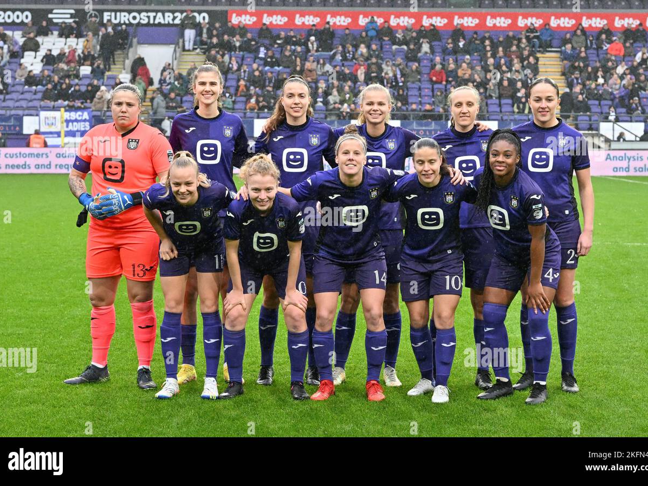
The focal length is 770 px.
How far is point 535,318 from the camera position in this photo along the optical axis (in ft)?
16.3

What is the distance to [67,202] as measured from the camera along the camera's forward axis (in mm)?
15752

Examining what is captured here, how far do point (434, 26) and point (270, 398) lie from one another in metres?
27.8

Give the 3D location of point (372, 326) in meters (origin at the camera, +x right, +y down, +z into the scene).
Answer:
(0.32, 0.56, 5.10)

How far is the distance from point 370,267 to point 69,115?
20312 mm

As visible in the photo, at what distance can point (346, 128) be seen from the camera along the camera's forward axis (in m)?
5.51

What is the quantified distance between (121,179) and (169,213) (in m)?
0.51

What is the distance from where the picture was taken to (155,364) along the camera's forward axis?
592cm

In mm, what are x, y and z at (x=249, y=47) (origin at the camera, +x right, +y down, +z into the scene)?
(-2882, -7570, 29646)

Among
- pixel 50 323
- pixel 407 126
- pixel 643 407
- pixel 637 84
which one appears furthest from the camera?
pixel 637 84

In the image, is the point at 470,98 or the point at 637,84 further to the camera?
the point at 637,84

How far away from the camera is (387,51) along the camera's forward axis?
29801 mm

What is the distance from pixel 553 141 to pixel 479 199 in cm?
66

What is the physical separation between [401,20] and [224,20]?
23.7ft

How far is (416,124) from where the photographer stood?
904 inches

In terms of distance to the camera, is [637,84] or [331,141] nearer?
[331,141]

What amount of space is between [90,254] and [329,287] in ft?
5.67

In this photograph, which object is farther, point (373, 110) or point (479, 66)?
point (479, 66)

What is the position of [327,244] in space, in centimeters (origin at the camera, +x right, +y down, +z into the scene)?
(2, 1, 520)

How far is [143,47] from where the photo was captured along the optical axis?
3071cm

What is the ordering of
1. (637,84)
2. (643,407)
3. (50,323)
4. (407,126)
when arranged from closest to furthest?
(643,407) < (50,323) < (407,126) < (637,84)

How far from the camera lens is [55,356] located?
6.07 meters

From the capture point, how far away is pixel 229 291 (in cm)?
527
